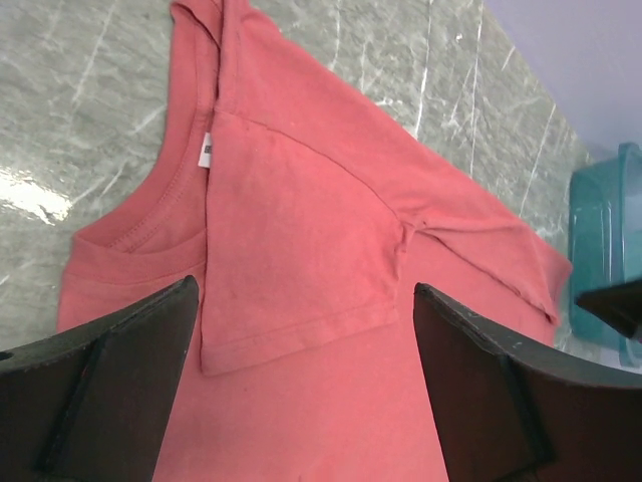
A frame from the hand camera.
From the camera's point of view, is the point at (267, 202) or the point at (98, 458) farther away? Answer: point at (267, 202)
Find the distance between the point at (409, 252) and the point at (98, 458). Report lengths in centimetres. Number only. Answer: 34.3
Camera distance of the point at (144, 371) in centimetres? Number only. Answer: 10.6
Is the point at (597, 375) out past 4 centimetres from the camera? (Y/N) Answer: Y
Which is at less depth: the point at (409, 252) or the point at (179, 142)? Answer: point at (179, 142)
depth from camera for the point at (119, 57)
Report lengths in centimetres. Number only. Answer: 24.1
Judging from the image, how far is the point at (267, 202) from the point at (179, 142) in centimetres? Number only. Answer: 7.4
